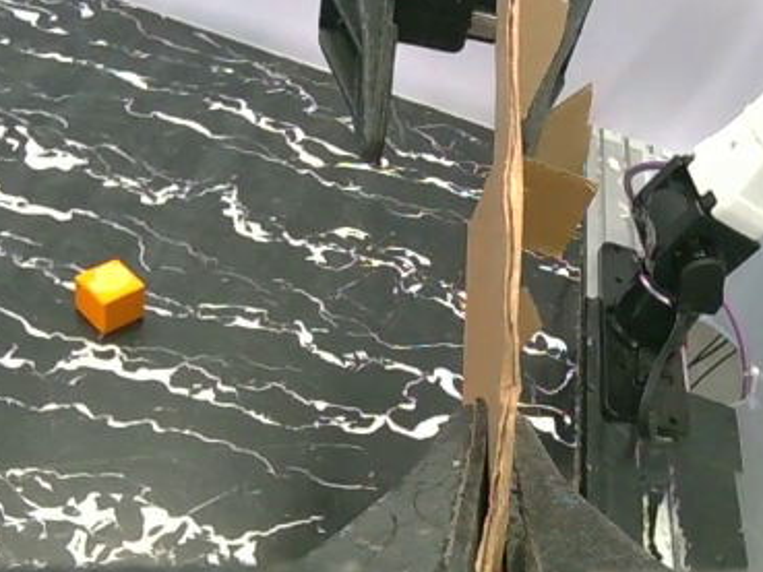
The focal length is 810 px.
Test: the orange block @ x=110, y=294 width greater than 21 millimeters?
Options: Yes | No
Yes
